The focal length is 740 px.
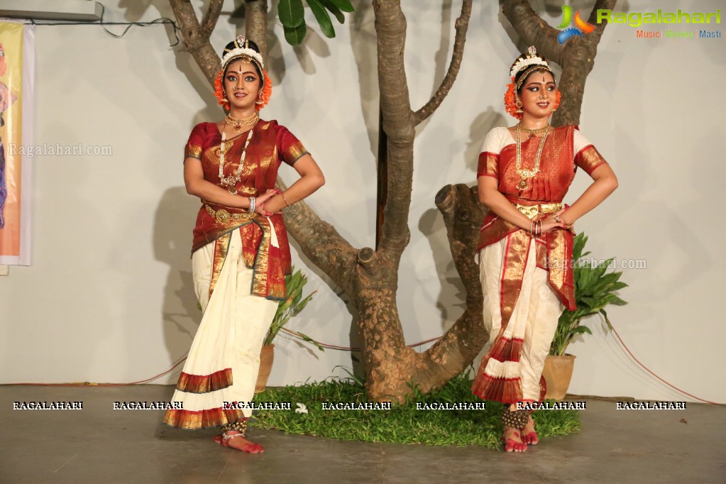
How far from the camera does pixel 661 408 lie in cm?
440

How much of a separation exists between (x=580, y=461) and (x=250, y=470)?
145 cm

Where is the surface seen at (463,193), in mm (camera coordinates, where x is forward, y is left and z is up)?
(4000, -546, 264)

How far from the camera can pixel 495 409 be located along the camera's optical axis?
3.97m

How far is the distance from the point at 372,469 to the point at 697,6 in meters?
3.55

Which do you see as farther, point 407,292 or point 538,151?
point 407,292

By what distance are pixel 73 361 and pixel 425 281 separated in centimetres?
229

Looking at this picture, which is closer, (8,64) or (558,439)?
(558,439)

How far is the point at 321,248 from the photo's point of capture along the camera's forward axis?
4.36 m

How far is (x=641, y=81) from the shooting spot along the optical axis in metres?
4.65

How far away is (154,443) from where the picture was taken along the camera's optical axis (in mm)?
3412

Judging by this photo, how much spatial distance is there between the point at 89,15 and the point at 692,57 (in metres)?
3.75

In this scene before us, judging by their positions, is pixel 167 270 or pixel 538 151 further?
pixel 167 270

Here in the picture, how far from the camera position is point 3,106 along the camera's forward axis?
15.0 feet

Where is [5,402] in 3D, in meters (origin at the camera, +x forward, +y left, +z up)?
(4.18, 2.03, -0.91)

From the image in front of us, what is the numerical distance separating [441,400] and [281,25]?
250 centimetres

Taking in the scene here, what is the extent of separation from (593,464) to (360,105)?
2.56 meters

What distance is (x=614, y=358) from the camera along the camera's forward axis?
4.67 metres

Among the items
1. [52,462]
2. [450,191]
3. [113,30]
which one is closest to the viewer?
[52,462]

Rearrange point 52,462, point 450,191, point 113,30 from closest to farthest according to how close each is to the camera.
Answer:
point 52,462 → point 450,191 → point 113,30

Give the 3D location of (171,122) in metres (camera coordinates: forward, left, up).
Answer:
(4.68, 1.22, 0.76)

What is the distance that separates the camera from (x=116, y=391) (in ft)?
14.7

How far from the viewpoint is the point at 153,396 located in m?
4.38
